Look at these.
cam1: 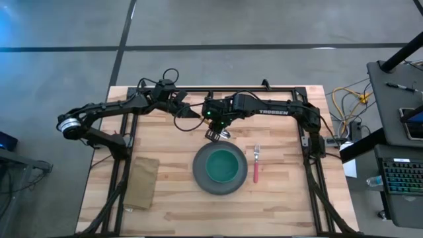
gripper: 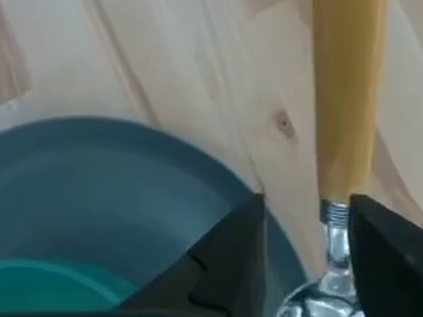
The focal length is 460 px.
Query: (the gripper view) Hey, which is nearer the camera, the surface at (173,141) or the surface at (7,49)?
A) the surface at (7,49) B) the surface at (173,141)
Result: B
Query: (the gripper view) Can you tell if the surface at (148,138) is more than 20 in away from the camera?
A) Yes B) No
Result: B
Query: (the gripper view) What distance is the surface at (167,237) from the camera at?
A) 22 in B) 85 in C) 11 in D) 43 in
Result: C
